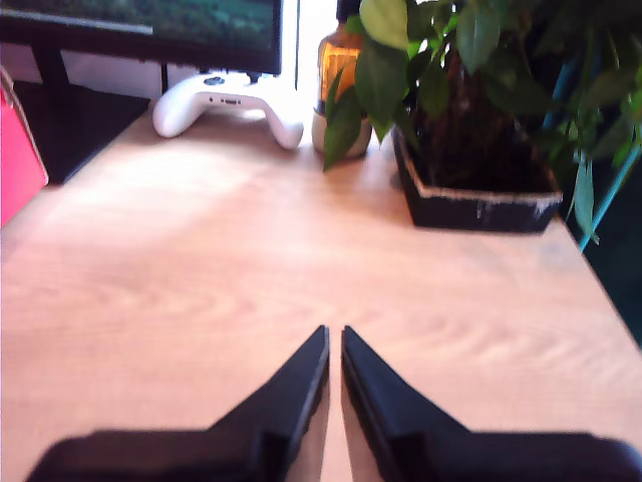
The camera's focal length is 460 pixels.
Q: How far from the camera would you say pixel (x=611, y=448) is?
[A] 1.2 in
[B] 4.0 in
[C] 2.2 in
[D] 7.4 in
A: [C]
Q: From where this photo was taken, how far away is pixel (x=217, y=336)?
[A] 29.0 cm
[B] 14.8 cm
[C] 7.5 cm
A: [A]
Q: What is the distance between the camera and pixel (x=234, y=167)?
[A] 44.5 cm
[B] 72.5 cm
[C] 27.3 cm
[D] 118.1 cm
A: [A]
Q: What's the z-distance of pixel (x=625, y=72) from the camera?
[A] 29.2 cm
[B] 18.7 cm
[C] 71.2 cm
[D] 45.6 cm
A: [A]
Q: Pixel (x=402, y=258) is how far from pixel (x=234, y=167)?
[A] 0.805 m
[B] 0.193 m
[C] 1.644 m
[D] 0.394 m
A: [B]
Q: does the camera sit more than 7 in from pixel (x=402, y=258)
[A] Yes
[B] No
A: [A]
